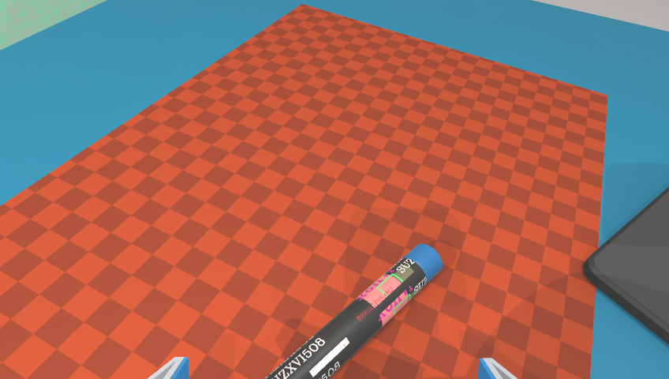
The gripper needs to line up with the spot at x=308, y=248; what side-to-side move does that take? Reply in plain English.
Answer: From here, 1.2 cm left.
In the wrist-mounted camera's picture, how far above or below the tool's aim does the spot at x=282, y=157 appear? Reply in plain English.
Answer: Moving 5.4 cm up aligns it.
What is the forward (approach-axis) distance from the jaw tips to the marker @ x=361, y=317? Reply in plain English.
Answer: About 3.4 cm.
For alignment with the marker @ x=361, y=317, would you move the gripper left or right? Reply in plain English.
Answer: Hmm, right.
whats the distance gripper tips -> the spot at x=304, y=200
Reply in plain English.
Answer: 10.6 cm from the fingertips.
